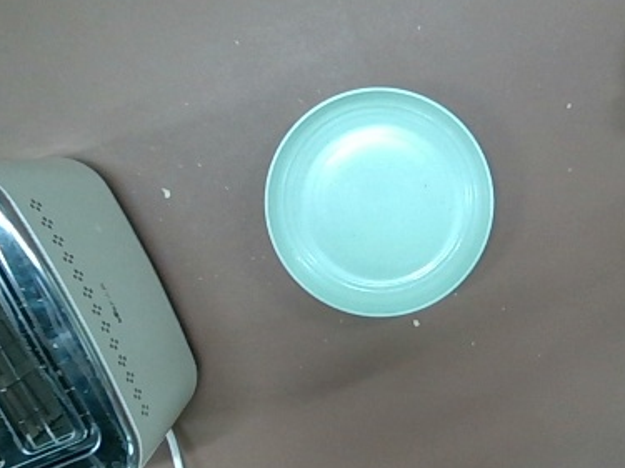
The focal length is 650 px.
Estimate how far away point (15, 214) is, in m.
0.40
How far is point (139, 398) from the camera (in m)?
0.46
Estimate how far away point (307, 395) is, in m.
0.62
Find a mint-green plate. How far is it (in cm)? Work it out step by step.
Location: (380, 184)
Edges: (265, 202), (492, 202)
Size in pixels = 492 - 265 = 227 px
True size: about 19.8 cm
Depth = focal length * true size / size in pixels = 650 * 19.8 / 227 = 56.7 cm
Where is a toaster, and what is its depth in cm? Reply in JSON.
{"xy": [17, 257], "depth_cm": 39.9}
